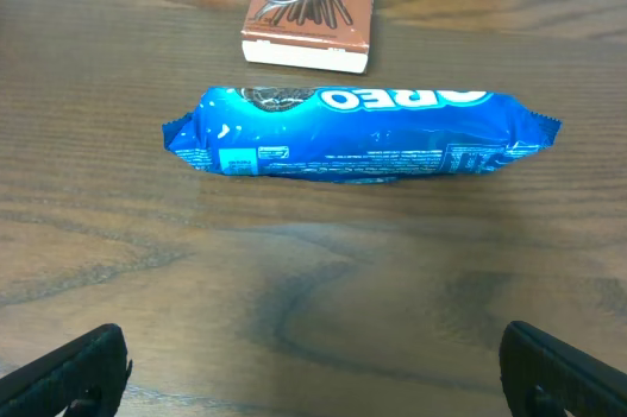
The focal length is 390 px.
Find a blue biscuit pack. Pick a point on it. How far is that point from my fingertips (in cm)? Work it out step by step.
Where the fingertips would meet: at (306, 353), depth ≈ 9.5 cm
Blue biscuit pack: at (358, 131), depth ≈ 17.5 cm
Ahead = object depth − fingertip depth = 17.5 − 9.5 = 8.0 cm
Right of the fingertips ≈ 2.4 cm
Down from the fingertips ≈ -7.1 cm
Distance = √(ahead² + right² + down²) = √(8.0² + 2.4² + (-7.1)²) = 11.0 cm
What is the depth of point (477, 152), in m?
0.18
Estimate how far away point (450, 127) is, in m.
0.18
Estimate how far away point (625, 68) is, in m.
0.26
